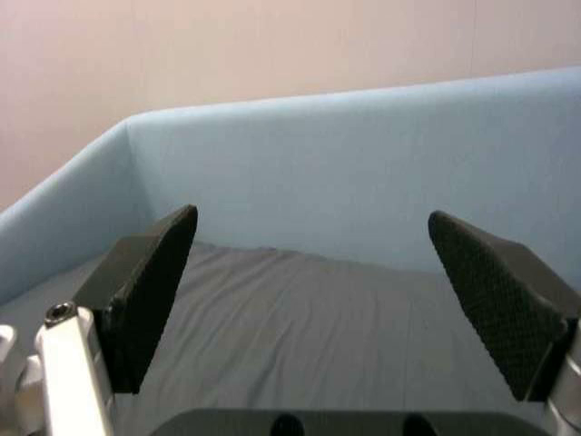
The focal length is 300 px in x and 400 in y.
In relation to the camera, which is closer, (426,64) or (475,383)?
(475,383)

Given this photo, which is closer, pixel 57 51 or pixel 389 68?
pixel 389 68

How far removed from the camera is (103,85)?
3.877 feet

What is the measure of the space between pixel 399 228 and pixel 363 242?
0.283ft

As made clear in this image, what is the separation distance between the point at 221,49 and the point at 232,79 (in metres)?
0.080

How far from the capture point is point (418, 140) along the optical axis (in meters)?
0.606

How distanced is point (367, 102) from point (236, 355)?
48.2 centimetres

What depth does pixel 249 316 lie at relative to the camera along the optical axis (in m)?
0.564

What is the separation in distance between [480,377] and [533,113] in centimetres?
36.2

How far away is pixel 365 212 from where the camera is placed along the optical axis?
683mm

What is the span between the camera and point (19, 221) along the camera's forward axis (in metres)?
0.818

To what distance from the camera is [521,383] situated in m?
0.082

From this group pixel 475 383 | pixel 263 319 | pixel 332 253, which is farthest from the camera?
pixel 332 253

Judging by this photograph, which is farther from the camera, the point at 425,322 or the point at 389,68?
the point at 389,68

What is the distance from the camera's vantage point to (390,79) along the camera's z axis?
2.453 feet

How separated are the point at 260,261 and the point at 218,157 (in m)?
0.289

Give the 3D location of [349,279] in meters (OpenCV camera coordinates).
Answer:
(0.133, 0.096, 0.634)

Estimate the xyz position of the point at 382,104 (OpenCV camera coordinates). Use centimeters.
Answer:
(20.5, -18.7, 63.7)

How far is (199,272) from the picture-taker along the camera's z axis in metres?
0.701

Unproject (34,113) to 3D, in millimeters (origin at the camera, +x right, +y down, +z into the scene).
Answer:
(-1124, -356, 1292)

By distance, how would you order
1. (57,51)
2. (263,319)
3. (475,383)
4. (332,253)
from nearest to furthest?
(475,383) → (263,319) → (332,253) → (57,51)

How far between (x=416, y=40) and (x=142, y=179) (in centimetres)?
92.1

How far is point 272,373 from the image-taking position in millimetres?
457
